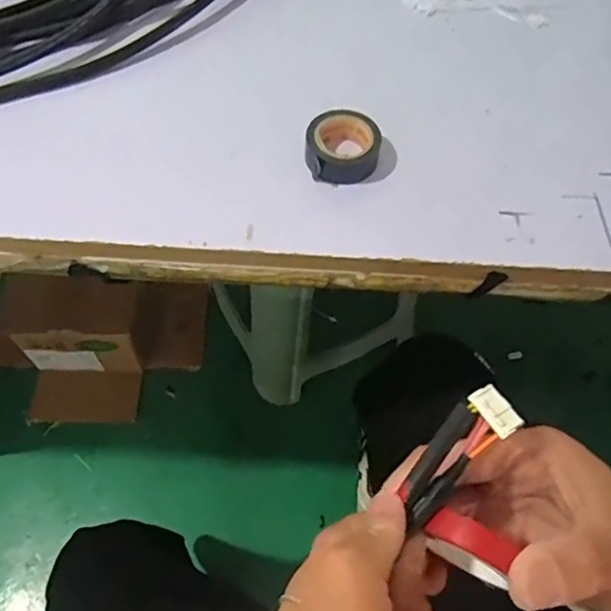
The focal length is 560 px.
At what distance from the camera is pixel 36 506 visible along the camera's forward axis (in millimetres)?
996

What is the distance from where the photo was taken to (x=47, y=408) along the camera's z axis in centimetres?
105.7

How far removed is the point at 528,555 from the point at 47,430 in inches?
40.77

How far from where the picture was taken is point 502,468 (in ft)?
0.814

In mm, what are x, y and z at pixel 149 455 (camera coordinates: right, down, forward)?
(-299, 286, 1062)

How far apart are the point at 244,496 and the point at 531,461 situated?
33.21 inches

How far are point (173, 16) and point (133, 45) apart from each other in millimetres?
38

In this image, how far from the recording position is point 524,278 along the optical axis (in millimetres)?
341

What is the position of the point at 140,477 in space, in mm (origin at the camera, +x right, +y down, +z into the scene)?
(-301, 315, 1015)

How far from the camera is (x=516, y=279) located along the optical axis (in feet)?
1.125

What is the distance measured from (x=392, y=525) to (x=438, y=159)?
0.380m

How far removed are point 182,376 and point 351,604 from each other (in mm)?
968

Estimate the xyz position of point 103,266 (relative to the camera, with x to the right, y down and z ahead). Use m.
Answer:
(-0.124, -0.024, 0.342)

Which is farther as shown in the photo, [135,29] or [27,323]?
[27,323]

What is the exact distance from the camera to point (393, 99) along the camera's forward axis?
491 mm

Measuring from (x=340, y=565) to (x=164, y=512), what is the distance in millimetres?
893

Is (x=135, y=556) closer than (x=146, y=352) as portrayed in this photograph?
Yes

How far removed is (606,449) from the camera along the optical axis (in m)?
1.126

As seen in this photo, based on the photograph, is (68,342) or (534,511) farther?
(68,342)

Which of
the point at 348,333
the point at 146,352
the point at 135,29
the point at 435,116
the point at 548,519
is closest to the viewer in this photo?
the point at 548,519

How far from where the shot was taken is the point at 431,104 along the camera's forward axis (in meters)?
0.475

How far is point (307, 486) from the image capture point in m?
1.029

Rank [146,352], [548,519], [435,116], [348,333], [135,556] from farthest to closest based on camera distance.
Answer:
[146,352] → [348,333] → [135,556] → [435,116] → [548,519]
